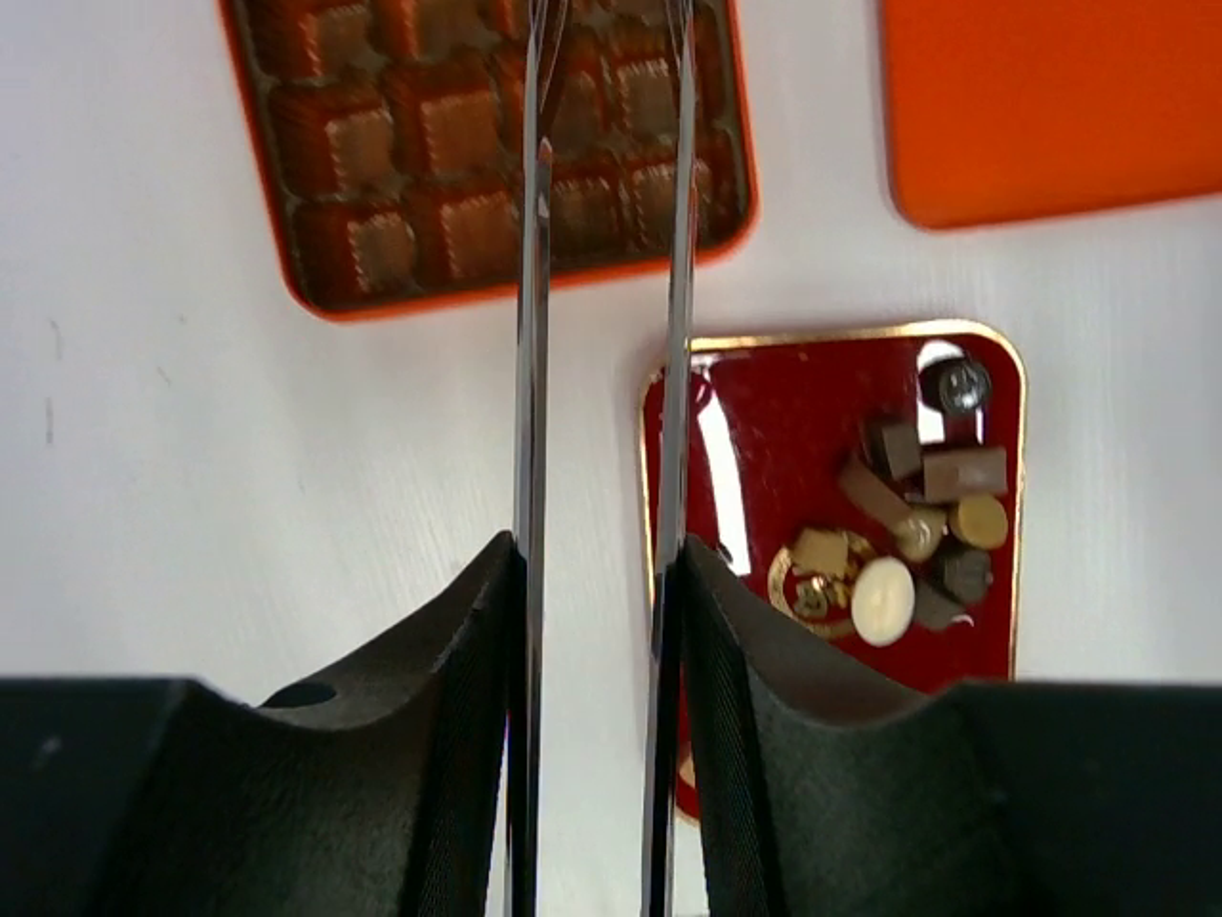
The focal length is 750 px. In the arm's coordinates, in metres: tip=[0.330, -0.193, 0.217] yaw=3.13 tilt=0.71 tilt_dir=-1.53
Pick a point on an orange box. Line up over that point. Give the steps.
Orange box: pixel (1028, 106)
Spot straight below the gripper: (619, 430)
Offset right in the picture ≈ 0.170 m
Offset up in the picture ≈ 0.139 m
Picture right, in the arm's axes = (cos(yaw), sin(yaw)) = (cos(3.13), sin(3.13)) = (-1.000, 0.012)
Picture up, in the arm's axes = (-sin(yaw), cos(yaw)) = (-0.012, -1.000)
Move = offset right · picture right + offset up · picture up = 0.170 · (-1.000, 0.012) + 0.139 · (-0.012, -1.000) = (-0.172, -0.137) m
New position = tip + move = (0.330, -0.193) + (-0.172, -0.137) = (0.158, -0.330) m
Length of the move = √((-0.172)² + (-0.137)²) = 0.220 m
Already lined up (within 0.02 m)? 0.220 ≥ 0.02, so no
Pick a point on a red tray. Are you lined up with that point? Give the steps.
Red tray: pixel (783, 405)
Spot straight below the gripper: (619, 430)
Offset right in the picture ≈ 0.075 m
Offset up in the picture ≈ 0.012 m
Picture right, in the arm's axes = (cos(yaw), sin(yaw)) = (cos(3.13), sin(3.13)) = (-1.000, 0.012)
Picture up, in the arm's axes = (-sin(yaw), cos(yaw)) = (-0.012, -1.000)
Move = offset right · picture right + offset up · picture up = 0.075 · (-1.000, 0.012) + 0.012 · (-0.012, -1.000) = (-0.075, -0.011) m
New position = tip + move = (0.330, -0.193) + (-0.075, -0.011) = (0.255, -0.204) m
Length of the move = √((-0.075)² + (-0.011)²) = 0.076 m
Lined up (within 0.02 m)? 0.076 ≥ 0.02, so no
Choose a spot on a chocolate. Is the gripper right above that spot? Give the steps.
Chocolate: pixel (957, 472)
Spot straight below the gripper: (619, 430)
Offset right in the picture ≈ 0.148 m
Offset up in the picture ≈ -0.015 m
Picture right, in the arm's axes = (cos(yaw), sin(yaw)) = (cos(3.13), sin(3.13)) = (-1.000, 0.012)
Picture up, in the arm's axes = (-sin(yaw), cos(yaw)) = (-0.012, -1.000)
Move = offset right · picture right + offset up · picture up = 0.148 · (-1.000, 0.012) + (-0.015) · (-0.012, -1.000) = (-0.148, 0.017) m
New position = tip + move = (0.330, -0.193) + (-0.148, 0.017) = (0.182, -0.176) m
Length of the move = √((-0.148)² + 0.017²) = 0.149 m
Lined up (within 0.02 m)? 0.149 ≥ 0.02, so no
